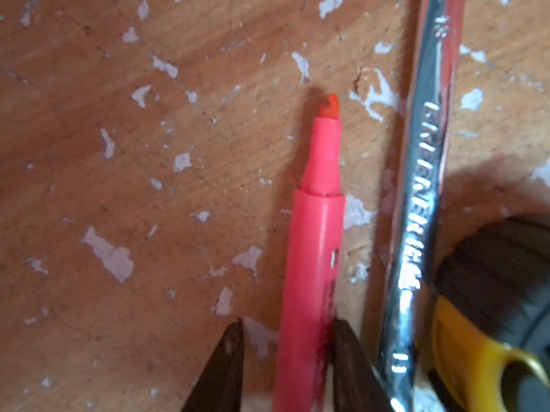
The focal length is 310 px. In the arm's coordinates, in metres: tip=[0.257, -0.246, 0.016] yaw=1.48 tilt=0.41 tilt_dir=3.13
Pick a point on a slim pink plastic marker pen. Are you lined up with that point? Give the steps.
Slim pink plastic marker pen: at (310, 260)
Spot straight below the gripper: (279, 341)
Error right in the image ≈ 0.010 m
Error up in the image ≈ 0.026 m
Image right, in the arm's axes = (cos(yaw), sin(yaw)) = (cos(1.48), sin(1.48)) = (0.091, 0.996)
Image up, in the arm's axes = (-sin(yaw), cos(yaw)) = (-0.996, 0.091)
Move = error right × image right + error up × image up = 0.010 × (0.091, 0.996) + 0.026 × (-0.996, 0.091) = (-0.025, 0.012) m
Goal = tip + move = (0.257, -0.246) + (-0.025, 0.012) = (0.232, -0.234) m
Distance to move = √((-0.025)² + 0.012²) = 0.028 m
Lined up (within 0.02 m)? 0.028 ≥ 0.02, so no
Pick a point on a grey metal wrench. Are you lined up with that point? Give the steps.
Grey metal wrench: at (420, 164)
Spot straight below the gripper: (279, 341)
Error right in the image ≈ 0.041 m
Error up in the image ≈ 0.050 m
Image right, in the arm's axes = (cos(yaw), sin(yaw)) = (cos(1.48), sin(1.48)) = (0.091, 0.996)
Image up, in the arm's axes = (-sin(yaw), cos(yaw)) = (-0.996, 0.091)
Move = error right × image right + error up × image up = 0.041 × (0.091, 0.996) + 0.050 × (-0.996, 0.091) = (-0.046, 0.045) m
Goal = tip + move = (0.257, -0.246) + (-0.046, 0.045) = (0.211, -0.201) m
Distance to move = √((-0.046)² + 0.045²) = 0.064 m
Lined up (within 0.02 m)? 0.064 ≥ 0.02, so no
